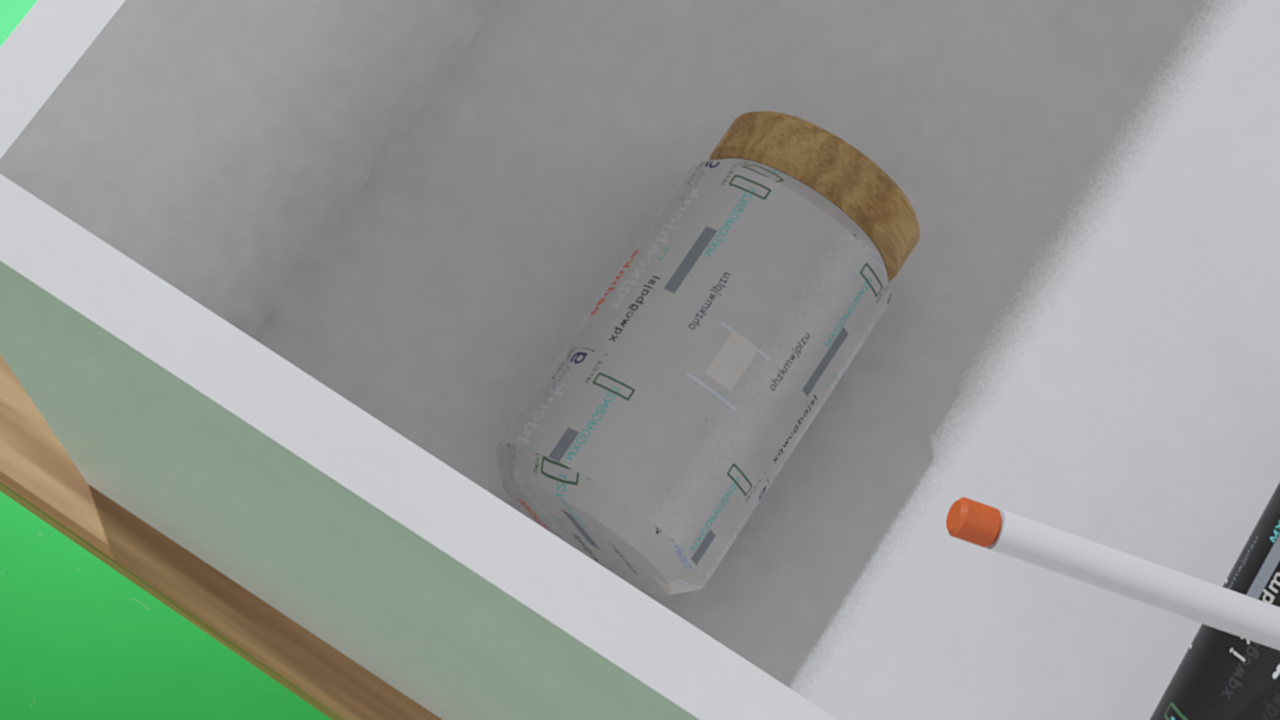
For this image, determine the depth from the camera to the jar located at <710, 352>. approx. 59.5 centimetres
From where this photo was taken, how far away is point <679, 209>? approx. 61.7 centimetres
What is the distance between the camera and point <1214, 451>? approx. 65.9 centimetres
